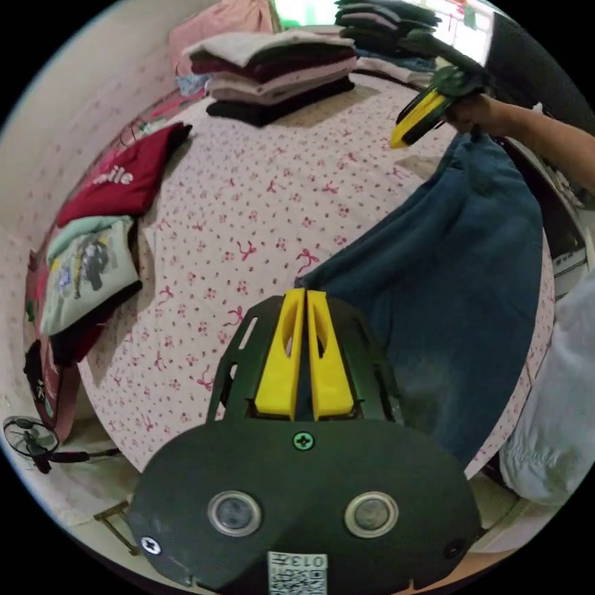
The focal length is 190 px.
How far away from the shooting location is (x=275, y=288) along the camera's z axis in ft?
0.87

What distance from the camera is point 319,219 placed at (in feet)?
0.93

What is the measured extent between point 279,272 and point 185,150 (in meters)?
0.51

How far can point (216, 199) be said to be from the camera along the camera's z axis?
32.5cm

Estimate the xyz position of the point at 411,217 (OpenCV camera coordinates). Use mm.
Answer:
(155, -109, 219)

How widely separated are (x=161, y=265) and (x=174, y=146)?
0.40 metres

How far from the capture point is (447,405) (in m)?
0.18

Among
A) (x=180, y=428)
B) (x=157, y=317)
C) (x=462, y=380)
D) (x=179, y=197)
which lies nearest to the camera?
(x=462, y=380)

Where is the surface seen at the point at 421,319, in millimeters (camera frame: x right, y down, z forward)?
(149, 27, 200)

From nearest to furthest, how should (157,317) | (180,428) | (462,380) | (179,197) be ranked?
(462,380)
(180,428)
(157,317)
(179,197)

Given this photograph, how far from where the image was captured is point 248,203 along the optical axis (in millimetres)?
309

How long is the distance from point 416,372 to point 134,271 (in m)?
0.46

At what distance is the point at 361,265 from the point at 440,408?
0.23m

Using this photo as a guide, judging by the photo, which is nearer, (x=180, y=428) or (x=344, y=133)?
(x=180, y=428)

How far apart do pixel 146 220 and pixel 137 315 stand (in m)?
0.23

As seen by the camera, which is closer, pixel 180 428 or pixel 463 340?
pixel 463 340

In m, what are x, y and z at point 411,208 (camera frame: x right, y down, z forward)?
(0.162, -0.127, 0.226)

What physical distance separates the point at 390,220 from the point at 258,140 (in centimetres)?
36.6

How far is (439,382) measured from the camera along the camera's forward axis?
0.19 meters

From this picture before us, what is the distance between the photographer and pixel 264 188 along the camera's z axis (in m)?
0.31

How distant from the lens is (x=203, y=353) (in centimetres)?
26.0

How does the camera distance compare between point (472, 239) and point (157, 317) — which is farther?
point (157, 317)

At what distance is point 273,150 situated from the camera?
339 mm
